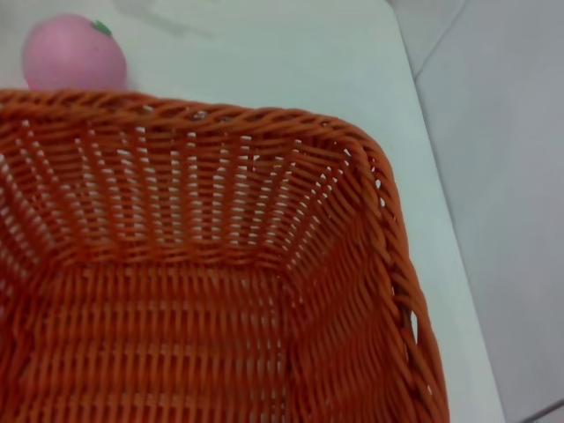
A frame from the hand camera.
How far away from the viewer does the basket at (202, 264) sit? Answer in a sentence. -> The basket at (202, 264) sits about 361 mm away.
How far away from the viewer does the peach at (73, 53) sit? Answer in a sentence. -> The peach at (73, 53) sits about 389 mm away.
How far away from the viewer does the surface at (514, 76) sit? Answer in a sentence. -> The surface at (514, 76) sits about 417 mm away.
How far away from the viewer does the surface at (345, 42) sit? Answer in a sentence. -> The surface at (345, 42) sits about 599 mm away.
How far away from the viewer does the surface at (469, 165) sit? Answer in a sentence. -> The surface at (469, 165) sits about 448 mm away.
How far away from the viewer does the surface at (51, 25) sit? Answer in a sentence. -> The surface at (51, 25) sits about 395 mm away.
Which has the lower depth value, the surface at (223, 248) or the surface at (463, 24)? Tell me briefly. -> The surface at (223, 248).
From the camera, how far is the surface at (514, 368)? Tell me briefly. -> Somewhere near 347 mm.
